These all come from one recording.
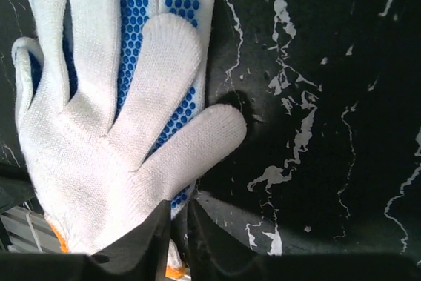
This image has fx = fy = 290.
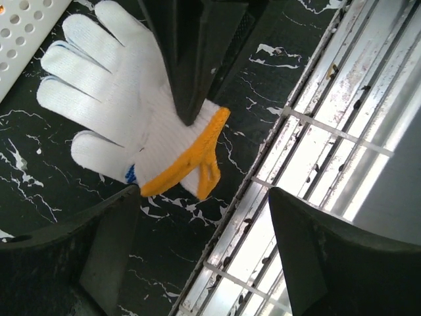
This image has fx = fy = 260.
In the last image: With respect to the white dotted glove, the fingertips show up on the right side of the frame.
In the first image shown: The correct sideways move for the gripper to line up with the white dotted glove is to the left.
